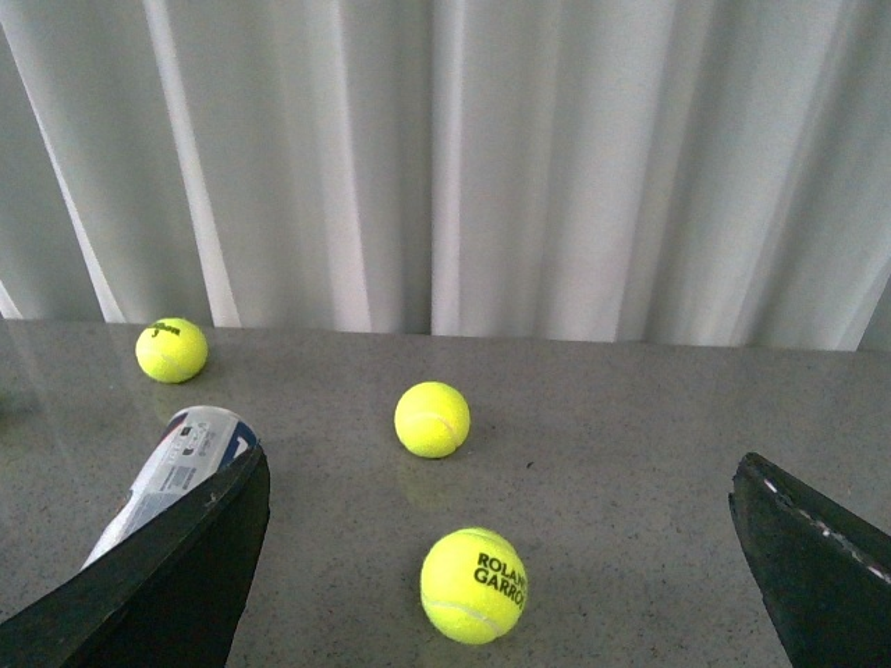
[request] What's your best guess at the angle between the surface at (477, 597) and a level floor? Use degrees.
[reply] 52
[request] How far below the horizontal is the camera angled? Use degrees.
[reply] 30
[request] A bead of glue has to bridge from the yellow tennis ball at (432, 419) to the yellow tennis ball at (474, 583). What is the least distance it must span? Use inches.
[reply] 5
